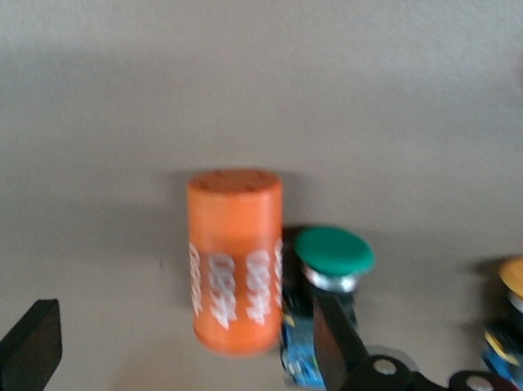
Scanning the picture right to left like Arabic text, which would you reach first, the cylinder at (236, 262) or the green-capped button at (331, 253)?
The green-capped button.

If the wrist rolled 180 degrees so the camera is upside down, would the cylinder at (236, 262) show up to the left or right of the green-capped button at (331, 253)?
Right.

